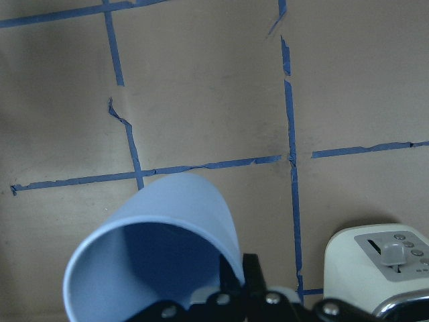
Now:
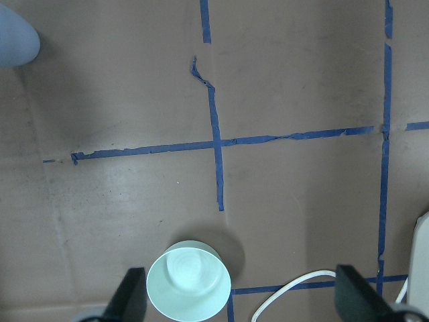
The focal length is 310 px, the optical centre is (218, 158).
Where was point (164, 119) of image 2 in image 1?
[89, 153]
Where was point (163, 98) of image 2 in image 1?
[86, 136]
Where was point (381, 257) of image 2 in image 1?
[300, 273]
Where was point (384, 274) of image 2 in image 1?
[304, 288]
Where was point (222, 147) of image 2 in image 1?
[144, 177]
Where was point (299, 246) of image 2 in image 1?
hidden
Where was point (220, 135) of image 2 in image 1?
[140, 166]
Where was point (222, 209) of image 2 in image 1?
hidden
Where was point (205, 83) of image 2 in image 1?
[122, 121]
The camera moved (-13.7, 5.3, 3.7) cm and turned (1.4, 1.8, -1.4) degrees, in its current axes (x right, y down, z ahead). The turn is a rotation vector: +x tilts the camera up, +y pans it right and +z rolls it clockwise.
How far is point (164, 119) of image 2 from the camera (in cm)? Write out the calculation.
Match in image 1: (89, 153)
Lens distortion: small
With the camera's turn undone = (89, 153) rotated by (-1.4, -1.8, 1.4) degrees = (78, 157)
Shift in x = 78 − 164 = -86 px
Pixels from centre = 78 − 218 = -140 px
Depth = (focal length × move right − pixels from centre × move ahead) ÷ shift = (310 × (-13.7) − (-140) × 3.7) ÷ (-86) = (-4247 − (-518)) ÷ (-86) = -3729 ÷ (-86) = 43.4 cm
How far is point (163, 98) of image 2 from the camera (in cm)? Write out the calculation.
Match in image 1: (86, 136)
Lens distortion: small
With the camera's turn undone = (86, 136) rotated by (-1.4, -1.8, 1.4) degrees = (75, 140)
Shift in x = 75 − 163 = -88 px
Pixels from centre = 75 − 218 = -143 px
Depth = (focal length × move right − pixels from centre × move ahead) ÷ shift = (310 × (-13.7) − (-143) × 3.7) ÷ (-88) = (-4247 − (-529.1)) ÷ (-88) = -3717.9 ÷ (-88) = 42.2 cm
